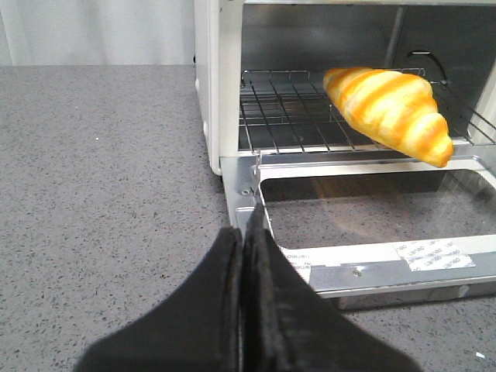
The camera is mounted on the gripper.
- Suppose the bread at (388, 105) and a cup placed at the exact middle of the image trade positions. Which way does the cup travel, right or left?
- right
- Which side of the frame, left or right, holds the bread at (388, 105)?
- right
